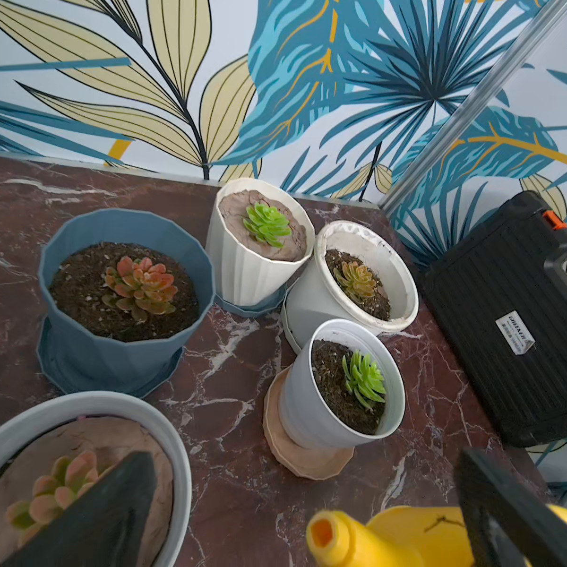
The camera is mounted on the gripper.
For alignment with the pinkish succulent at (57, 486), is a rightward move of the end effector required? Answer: Nope
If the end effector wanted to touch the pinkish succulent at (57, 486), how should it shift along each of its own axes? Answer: 14.5cm left, then 9.6cm down, then 5.3cm forward
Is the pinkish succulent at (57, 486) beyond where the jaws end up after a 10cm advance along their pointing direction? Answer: Nope
